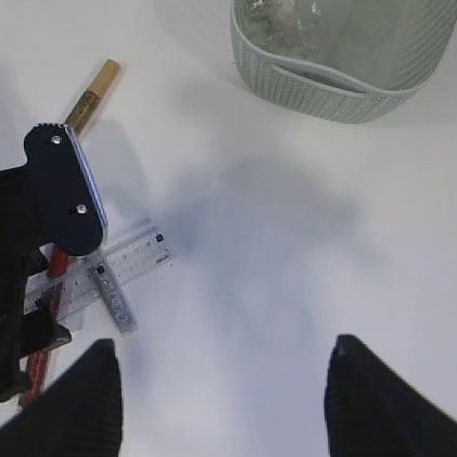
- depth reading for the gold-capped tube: 16.9 inches.
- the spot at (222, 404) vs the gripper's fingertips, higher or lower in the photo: Lower.
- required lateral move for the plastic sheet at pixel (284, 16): Right.
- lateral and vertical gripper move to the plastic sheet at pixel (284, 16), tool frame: Right by 2.2 inches, up by 2.3 inches.
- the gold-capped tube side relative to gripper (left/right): Left.
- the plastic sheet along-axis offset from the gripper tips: 14.1 inches.
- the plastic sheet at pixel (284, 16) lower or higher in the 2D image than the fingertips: Higher.
